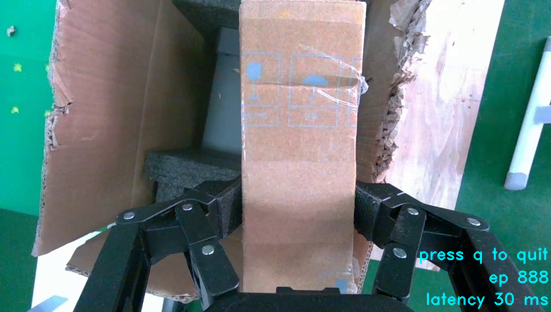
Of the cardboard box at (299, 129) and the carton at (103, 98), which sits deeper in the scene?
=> the carton
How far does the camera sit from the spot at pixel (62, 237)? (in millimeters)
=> 286 millimeters
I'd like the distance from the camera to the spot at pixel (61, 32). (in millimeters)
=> 245 millimeters
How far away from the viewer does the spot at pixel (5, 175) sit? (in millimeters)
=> 510 millimeters
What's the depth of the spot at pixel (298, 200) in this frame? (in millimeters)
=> 127 millimeters
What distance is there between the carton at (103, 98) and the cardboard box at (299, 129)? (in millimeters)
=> 279 millimeters
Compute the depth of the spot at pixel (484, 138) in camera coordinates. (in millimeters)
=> 1054 millimeters
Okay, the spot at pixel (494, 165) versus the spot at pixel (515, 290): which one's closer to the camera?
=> the spot at pixel (515, 290)
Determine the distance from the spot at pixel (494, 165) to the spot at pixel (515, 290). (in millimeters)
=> 1249 millimeters
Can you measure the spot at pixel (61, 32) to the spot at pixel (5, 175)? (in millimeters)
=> 427 millimeters
